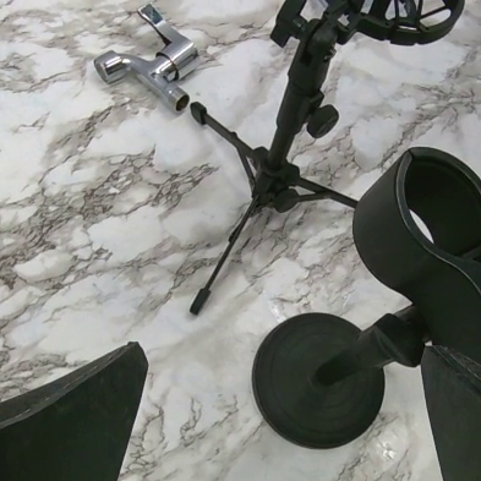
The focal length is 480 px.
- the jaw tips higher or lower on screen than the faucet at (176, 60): Lower
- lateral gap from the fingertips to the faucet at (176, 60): Left by 111 millimetres
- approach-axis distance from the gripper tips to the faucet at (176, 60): 362 millimetres
